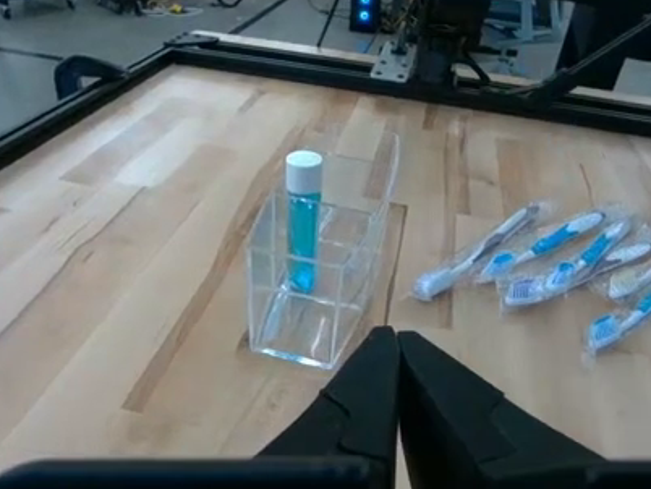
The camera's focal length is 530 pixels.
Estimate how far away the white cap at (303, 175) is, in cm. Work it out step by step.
Real size ≈ 2.5 cm
Endpoints: (303, 151), (303, 193)
Size in the image = 193 - 151 = 42 px
Distance from the camera = focal length * real size / size in the image = 530 * 2.5 / 42 = 31.5 cm
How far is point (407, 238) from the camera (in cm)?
40.4
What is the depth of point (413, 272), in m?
0.372
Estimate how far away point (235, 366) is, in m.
0.291
